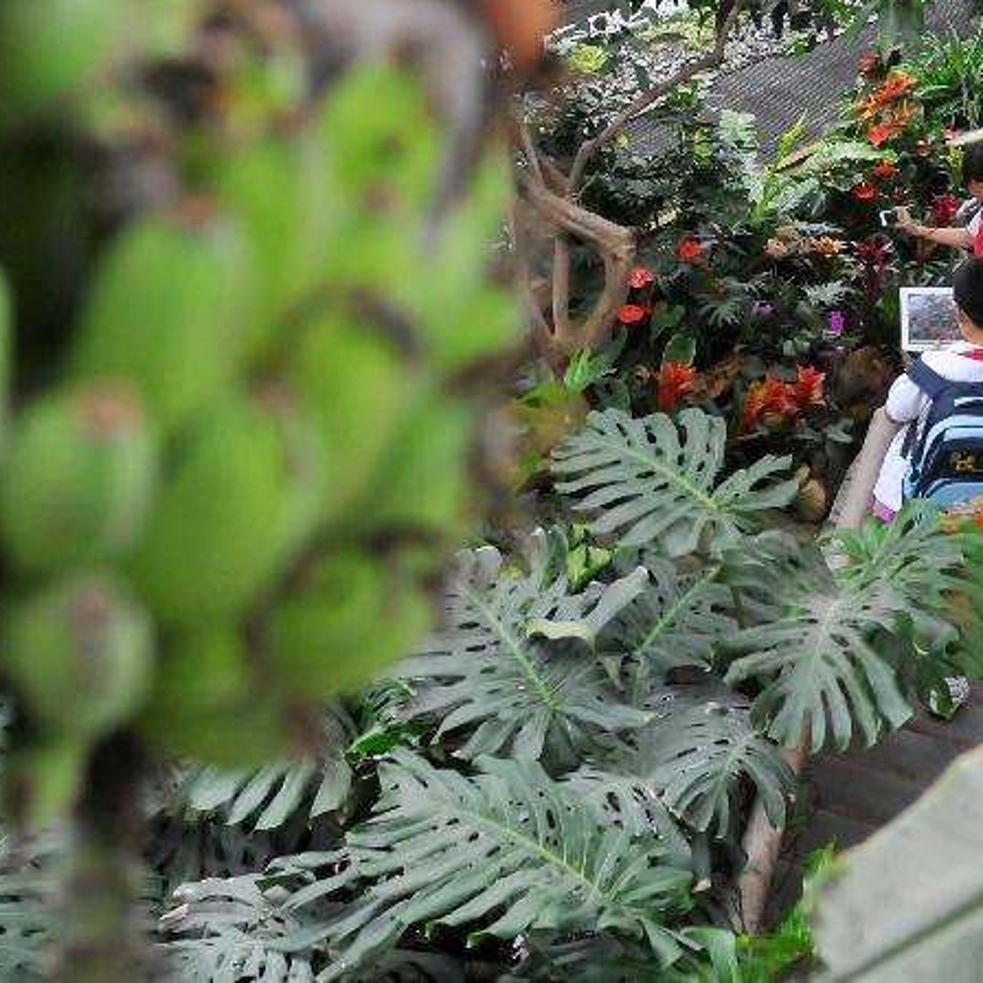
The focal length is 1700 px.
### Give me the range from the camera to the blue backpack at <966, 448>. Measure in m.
4.41 meters

